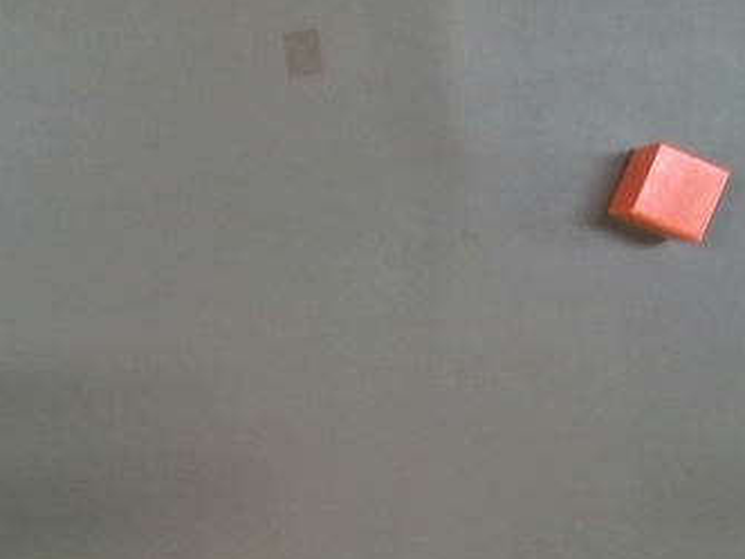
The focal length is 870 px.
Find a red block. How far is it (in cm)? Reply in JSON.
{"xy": [667, 196], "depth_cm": 55.4}
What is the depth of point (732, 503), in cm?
61.6
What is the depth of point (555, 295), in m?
0.604
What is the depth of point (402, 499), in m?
0.614
